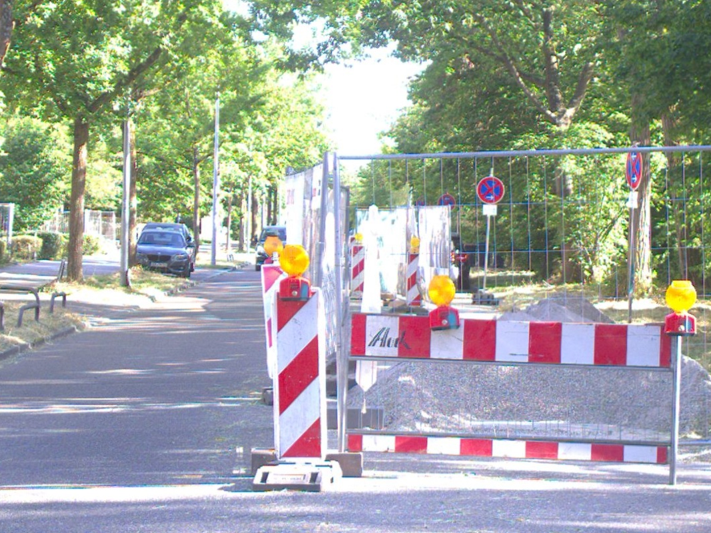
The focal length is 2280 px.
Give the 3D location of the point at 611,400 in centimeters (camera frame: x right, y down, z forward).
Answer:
(211, 110, 1891)

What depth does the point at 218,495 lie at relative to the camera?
1334 centimetres

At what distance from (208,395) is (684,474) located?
7.67 meters

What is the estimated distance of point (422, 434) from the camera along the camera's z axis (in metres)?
16.6

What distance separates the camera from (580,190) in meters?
53.4

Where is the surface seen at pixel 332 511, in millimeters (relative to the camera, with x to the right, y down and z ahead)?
(-126, 1331, 12500)

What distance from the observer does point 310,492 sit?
13.3 metres

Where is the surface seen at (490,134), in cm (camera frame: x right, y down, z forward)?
(395, -382, 6664)

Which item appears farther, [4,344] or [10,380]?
[4,344]

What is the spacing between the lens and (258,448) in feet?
53.0

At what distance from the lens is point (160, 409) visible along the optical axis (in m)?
19.9

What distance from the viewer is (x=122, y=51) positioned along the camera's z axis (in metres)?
45.0

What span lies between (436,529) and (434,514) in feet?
1.91

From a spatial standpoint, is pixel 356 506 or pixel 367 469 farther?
pixel 367 469

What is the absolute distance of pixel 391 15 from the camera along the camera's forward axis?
5185 cm

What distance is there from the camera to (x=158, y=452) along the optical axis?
16.2 m

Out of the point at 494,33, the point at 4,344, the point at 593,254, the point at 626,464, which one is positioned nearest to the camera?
the point at 626,464

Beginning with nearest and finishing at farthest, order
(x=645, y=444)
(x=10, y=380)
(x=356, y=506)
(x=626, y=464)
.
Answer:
(x=356, y=506) → (x=626, y=464) → (x=645, y=444) → (x=10, y=380)

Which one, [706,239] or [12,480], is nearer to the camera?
[12,480]

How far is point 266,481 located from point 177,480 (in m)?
0.58

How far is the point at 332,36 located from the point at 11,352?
23.6 meters

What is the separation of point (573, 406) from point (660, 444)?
195 centimetres

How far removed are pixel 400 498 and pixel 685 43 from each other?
1760 centimetres
